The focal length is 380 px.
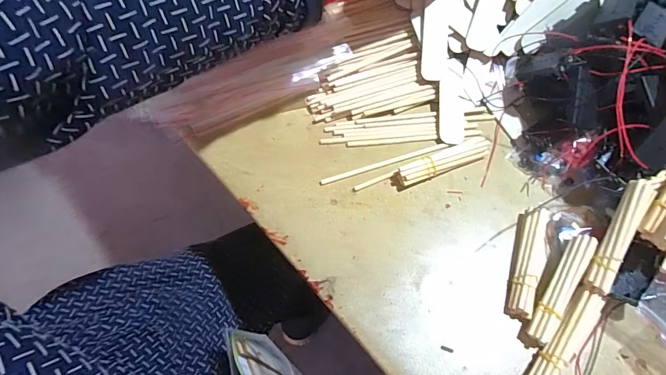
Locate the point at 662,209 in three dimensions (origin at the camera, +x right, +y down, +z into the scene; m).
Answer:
(0.282, 0.019, 0.301)

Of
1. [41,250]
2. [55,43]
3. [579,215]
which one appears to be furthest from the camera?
[41,250]

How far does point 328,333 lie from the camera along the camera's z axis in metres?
1.085

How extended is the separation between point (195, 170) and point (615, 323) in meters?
1.173

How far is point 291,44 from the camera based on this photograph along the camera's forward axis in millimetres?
387

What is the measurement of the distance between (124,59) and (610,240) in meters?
0.396

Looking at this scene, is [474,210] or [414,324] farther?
[474,210]

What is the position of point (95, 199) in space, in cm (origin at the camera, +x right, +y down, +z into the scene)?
(-67.7, 3.2, 119.6)

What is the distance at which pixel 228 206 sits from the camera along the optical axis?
1.240 m

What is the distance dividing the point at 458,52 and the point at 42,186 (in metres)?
1.212

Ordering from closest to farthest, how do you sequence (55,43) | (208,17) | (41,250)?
(55,43) → (208,17) → (41,250)

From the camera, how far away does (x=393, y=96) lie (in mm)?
427

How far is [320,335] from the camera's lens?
1.085 metres

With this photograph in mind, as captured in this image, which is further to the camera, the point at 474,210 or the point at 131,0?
the point at 474,210

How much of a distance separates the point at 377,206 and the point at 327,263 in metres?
0.075

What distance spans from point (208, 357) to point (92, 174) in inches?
37.19

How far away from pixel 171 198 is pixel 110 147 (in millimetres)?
232

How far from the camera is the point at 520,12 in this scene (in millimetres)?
412

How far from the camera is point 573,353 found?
1.032 ft

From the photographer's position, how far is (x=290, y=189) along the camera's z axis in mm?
392

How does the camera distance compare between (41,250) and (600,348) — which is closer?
(600,348)

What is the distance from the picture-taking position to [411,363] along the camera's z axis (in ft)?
1.050

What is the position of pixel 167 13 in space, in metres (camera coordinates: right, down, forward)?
(-0.104, -0.111, 0.252)
